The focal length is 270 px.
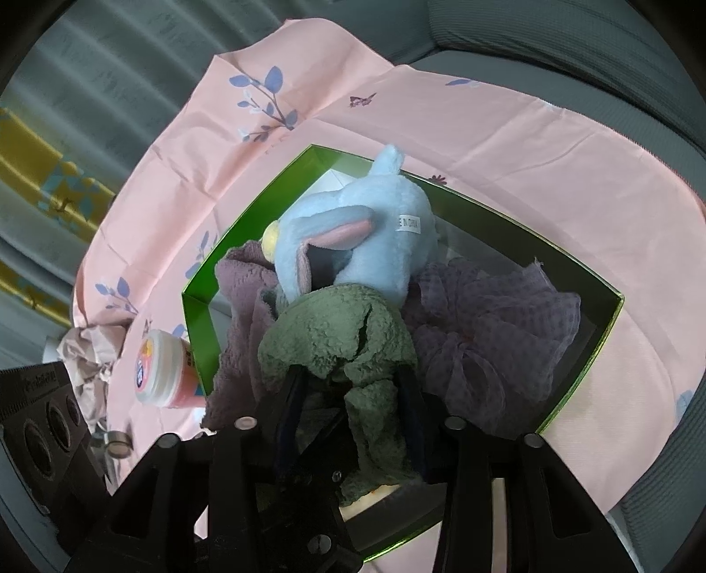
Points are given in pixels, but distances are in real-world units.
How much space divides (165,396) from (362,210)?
19.3cm

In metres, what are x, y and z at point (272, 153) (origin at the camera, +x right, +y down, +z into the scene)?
(-0.144, -0.271, 0.433)

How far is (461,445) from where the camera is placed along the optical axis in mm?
66

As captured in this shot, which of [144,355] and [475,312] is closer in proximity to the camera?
[475,312]

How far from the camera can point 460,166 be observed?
23.3 cm

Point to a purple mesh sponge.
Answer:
[490, 326]

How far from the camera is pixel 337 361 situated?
108 millimetres

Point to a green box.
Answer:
(246,235)

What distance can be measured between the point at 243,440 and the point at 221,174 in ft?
1.816

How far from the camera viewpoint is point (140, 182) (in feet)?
1.385

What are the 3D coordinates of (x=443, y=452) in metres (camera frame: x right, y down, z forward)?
(0.027, 0.045, 0.068)

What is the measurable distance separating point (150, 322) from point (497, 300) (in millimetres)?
581

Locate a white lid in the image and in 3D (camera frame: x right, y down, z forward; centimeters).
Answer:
(163, 375), at (-13.9, 5.5, 16.3)

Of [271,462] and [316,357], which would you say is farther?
[316,357]

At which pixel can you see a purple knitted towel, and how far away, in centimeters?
[238, 309], 16.5 centimeters

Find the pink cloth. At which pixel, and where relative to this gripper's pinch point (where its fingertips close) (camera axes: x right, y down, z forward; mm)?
(486, 132), offset (153, -228, 109)

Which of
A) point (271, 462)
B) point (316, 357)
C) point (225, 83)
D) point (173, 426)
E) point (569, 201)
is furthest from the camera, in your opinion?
point (225, 83)

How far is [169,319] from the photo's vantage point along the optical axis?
397mm

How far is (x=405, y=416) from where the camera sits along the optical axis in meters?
0.092

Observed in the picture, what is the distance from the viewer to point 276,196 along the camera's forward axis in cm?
24.3

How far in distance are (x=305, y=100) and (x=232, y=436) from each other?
562 mm

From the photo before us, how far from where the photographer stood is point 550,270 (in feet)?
0.351

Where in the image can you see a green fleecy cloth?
(336, 335)
